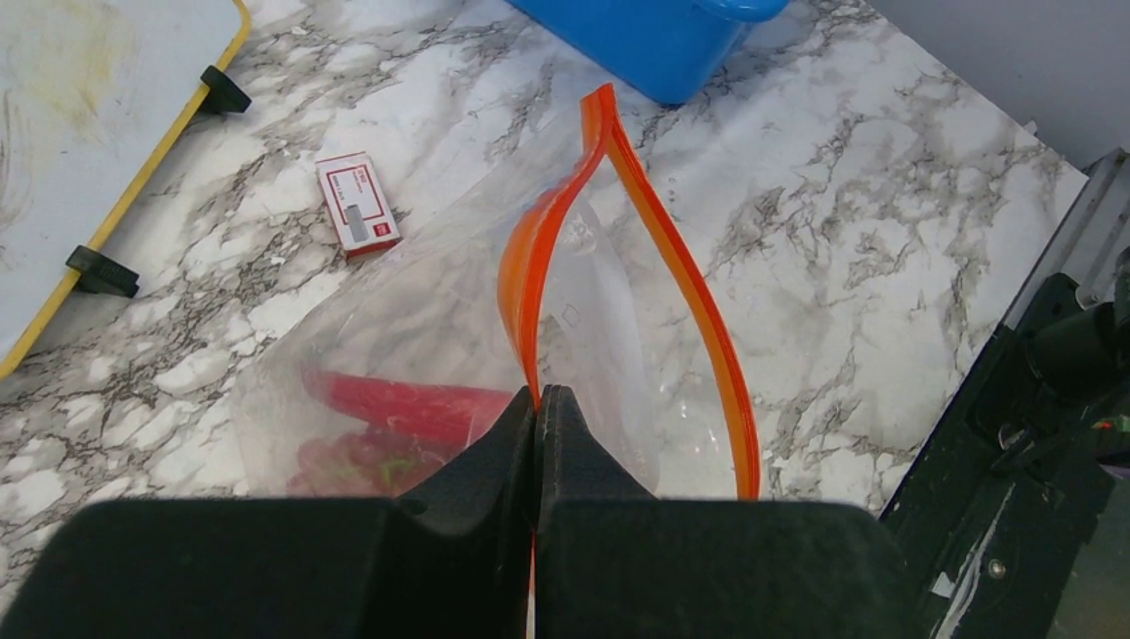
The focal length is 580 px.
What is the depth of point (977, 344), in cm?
46.2
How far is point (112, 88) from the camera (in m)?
0.335
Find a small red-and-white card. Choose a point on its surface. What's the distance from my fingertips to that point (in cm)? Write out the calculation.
Where the fingertips would meet: at (541, 398), depth ≈ 14.9 cm
Small red-and-white card: at (357, 203), depth ≈ 38.0 cm
Ahead = object depth − fingertip depth = 38.0 − 14.9 = 23.1 cm
Right of the fingertips ≈ -13.3 cm
Down from the fingertips ≈ -10.0 cm
Total distance = √(ahead² + right² + down²) = √(23.1² + (-13.3)² + (-10.0)²) = 28.5 cm
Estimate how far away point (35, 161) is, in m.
0.305
